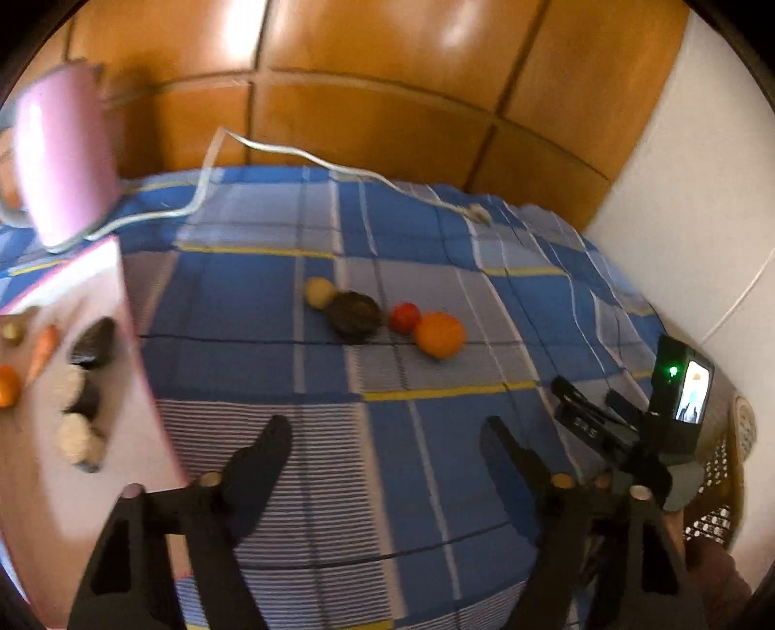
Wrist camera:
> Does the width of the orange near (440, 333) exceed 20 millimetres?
yes
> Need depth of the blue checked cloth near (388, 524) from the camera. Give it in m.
0.149 metres
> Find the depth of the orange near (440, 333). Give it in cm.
21.9 centimetres
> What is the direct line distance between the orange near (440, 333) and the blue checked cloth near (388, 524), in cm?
13.7 centimetres
